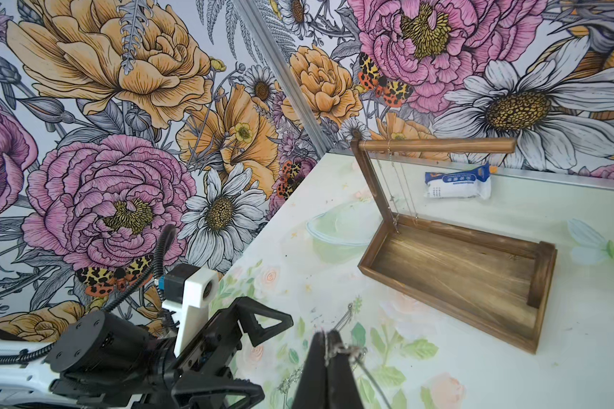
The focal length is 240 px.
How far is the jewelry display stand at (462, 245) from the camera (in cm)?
41.3
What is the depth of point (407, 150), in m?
0.37
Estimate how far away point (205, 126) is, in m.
0.70
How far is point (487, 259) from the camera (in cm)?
44.5
